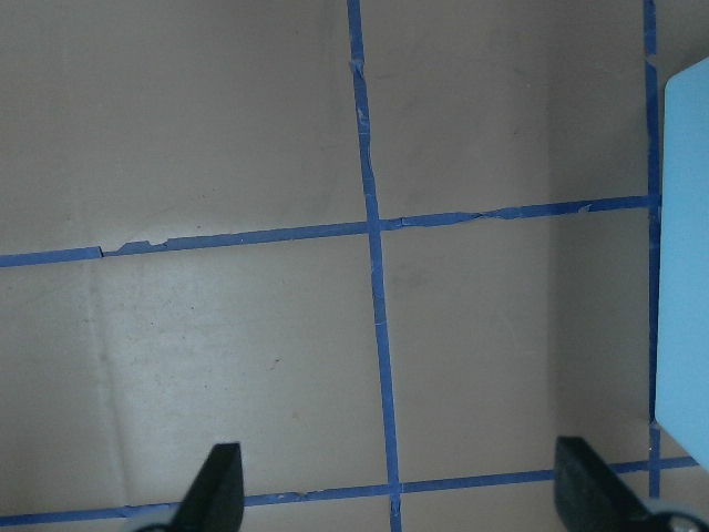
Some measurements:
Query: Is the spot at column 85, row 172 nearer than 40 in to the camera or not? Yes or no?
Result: yes
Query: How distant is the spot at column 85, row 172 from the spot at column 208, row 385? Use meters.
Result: 0.208 m
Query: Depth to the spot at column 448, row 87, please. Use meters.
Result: 0.416 m
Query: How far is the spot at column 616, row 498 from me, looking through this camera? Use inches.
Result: 4.4 in
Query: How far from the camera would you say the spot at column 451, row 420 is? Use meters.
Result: 0.459 m
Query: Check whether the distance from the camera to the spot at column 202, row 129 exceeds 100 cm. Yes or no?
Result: no
